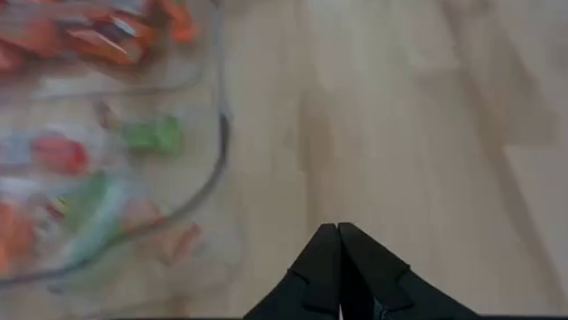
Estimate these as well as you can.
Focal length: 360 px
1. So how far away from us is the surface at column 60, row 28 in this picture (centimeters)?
30.6 cm.
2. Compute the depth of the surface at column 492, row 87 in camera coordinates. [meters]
0.279 m.
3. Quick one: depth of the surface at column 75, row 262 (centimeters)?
21.8 cm.
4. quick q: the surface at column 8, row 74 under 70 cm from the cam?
Yes.
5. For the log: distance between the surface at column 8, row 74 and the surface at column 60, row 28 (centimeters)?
5.9 cm.
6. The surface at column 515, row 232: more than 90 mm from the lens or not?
Yes.
